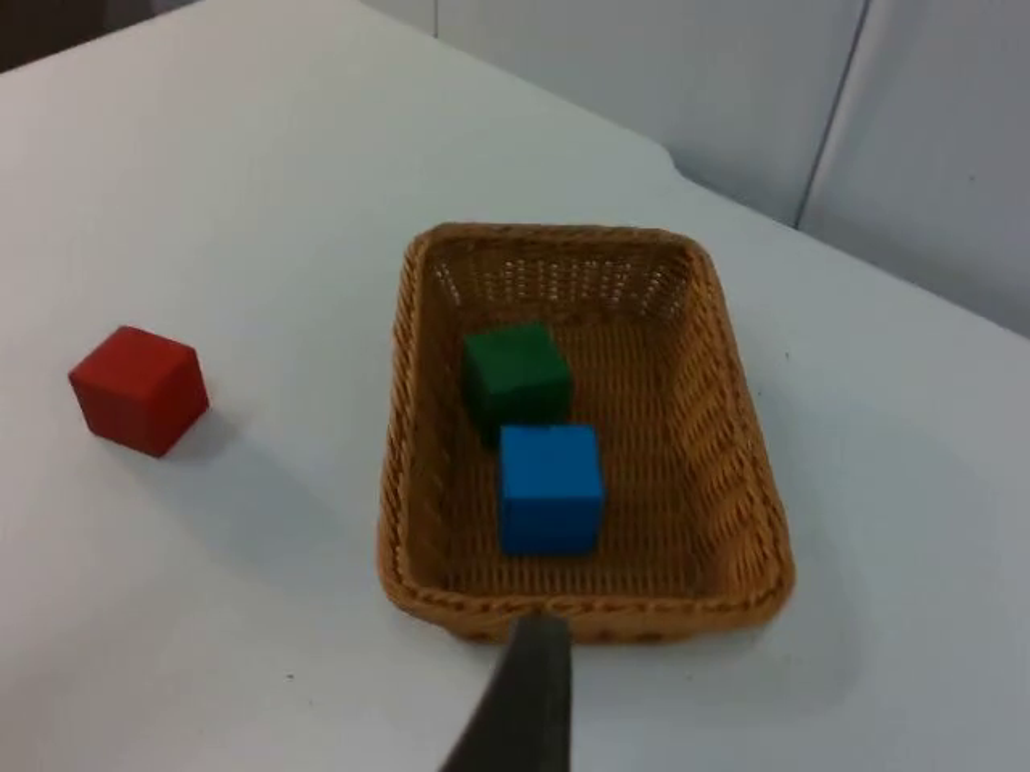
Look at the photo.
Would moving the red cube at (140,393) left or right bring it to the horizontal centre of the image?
right

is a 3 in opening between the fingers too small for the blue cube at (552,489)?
nope

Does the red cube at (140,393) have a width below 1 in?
nope

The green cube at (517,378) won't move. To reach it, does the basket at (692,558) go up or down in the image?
up

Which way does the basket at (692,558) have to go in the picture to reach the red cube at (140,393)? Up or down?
up

